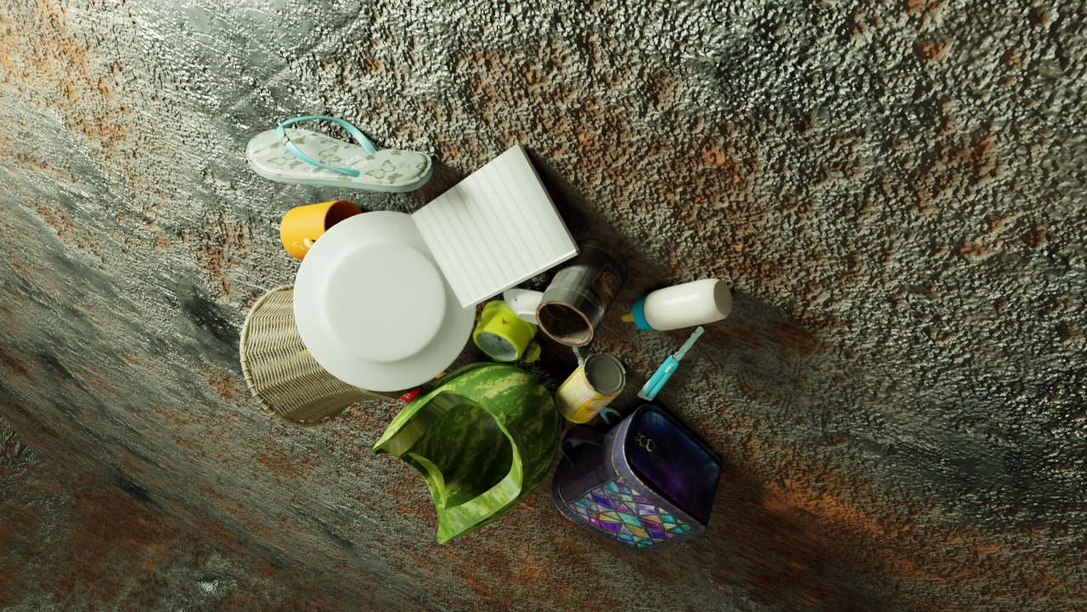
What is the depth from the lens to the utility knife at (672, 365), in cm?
103.3
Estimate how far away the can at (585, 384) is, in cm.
110.4
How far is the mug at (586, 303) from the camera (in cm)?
94.7
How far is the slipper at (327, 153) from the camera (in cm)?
96.4
